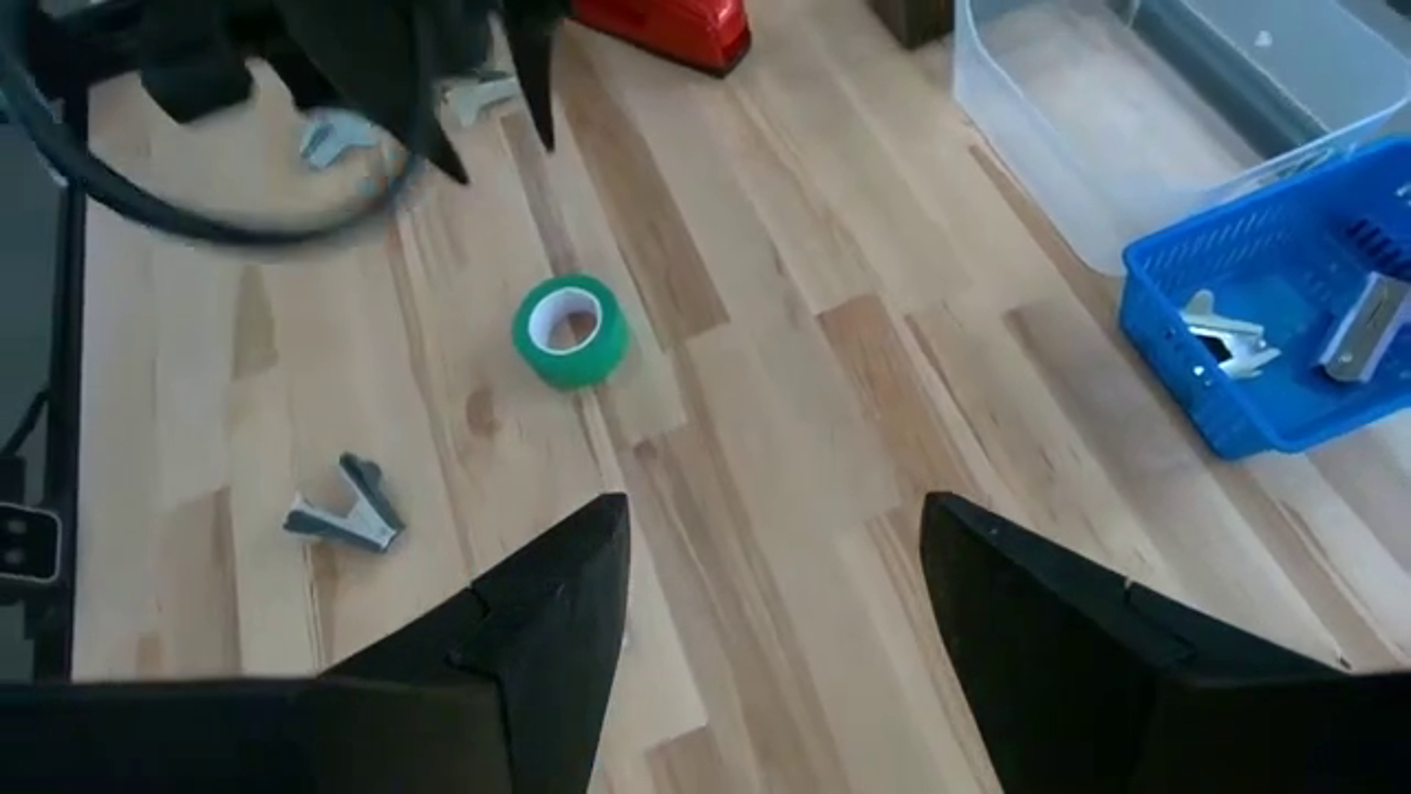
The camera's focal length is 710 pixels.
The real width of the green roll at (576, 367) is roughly 6.7 cm.
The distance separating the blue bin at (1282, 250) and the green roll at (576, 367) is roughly 38.8 cm.
